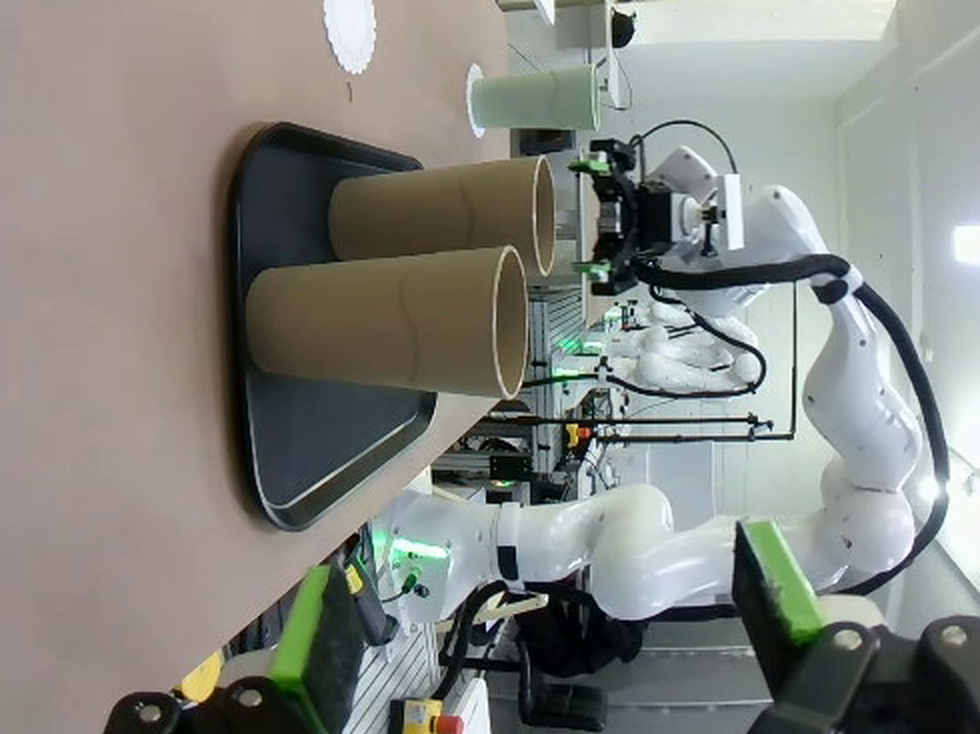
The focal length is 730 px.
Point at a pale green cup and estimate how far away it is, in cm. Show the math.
Position in the image: (537, 97)
Endpoints: (537, 70), (544, 129)
Size in pixels = sqrt((544 - 537)^2 + (129 - 70)^2) = 59 px
Physical size ≈ 7.8 cm
Depth = focal length * physical size / size in pixels = 730 * 7.8 / 59 = 96.5 cm
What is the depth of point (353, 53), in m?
0.554
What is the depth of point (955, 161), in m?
3.225
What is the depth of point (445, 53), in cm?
79.6
